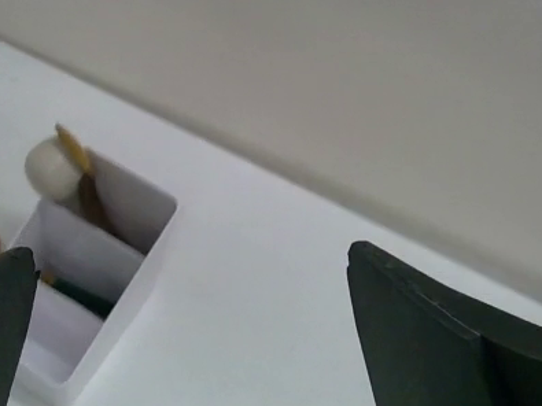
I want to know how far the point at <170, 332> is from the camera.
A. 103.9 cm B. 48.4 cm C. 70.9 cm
B

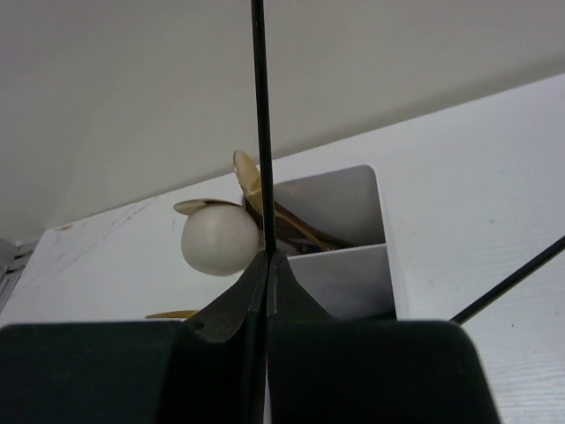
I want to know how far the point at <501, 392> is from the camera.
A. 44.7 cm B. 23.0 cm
B

